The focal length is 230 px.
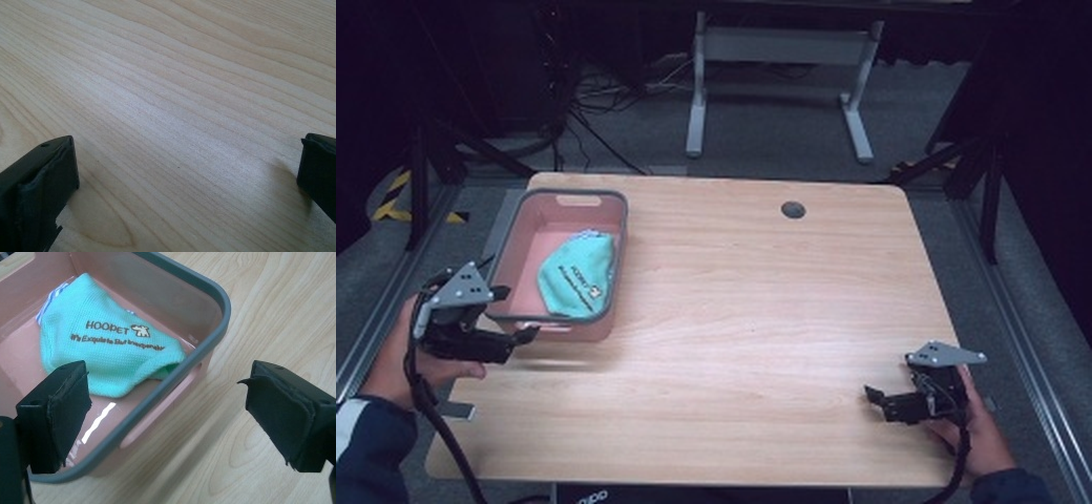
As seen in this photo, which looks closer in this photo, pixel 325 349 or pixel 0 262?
pixel 325 349

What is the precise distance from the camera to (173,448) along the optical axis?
0.217 meters

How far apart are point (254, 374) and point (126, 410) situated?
15.9 cm

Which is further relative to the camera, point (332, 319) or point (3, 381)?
point (332, 319)

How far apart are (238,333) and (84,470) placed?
220 millimetres

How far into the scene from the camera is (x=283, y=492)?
0.649 feet

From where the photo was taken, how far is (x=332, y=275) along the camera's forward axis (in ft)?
0.996

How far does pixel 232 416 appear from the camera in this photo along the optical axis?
22.8cm

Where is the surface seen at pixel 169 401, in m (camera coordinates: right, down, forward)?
(0.001, 0.021, 0.202)

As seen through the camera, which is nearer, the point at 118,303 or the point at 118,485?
the point at 118,485

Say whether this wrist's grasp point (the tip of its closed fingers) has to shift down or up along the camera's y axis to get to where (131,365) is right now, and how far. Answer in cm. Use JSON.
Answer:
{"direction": "up", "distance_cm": 2.1}

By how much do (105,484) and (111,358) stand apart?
11.8cm

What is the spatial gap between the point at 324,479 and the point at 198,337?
17.1 centimetres

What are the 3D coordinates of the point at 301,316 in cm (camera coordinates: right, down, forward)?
(15.6, -7.2, 27.7)

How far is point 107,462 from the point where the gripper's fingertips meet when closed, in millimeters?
98

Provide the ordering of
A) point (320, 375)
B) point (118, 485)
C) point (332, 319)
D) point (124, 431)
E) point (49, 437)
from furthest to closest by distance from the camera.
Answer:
point (332, 319)
point (320, 375)
point (118, 485)
point (124, 431)
point (49, 437)

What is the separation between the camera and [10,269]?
28.9 centimetres

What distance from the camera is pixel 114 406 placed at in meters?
0.237

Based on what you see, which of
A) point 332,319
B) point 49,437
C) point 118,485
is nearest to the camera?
point 49,437

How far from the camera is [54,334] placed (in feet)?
0.781

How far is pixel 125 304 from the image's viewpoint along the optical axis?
29.8cm

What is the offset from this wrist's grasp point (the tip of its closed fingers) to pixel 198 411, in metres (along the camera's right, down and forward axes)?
(0.029, 0.027, 0.118)

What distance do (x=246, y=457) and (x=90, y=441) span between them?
5.84 inches

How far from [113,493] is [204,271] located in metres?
0.299

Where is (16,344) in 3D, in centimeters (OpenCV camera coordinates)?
(-19.6, -4.4, 27.9)

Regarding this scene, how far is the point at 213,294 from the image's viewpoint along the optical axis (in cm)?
19.3

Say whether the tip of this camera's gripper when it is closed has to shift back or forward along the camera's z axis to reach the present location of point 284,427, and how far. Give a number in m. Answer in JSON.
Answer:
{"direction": "back", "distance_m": 0.029}
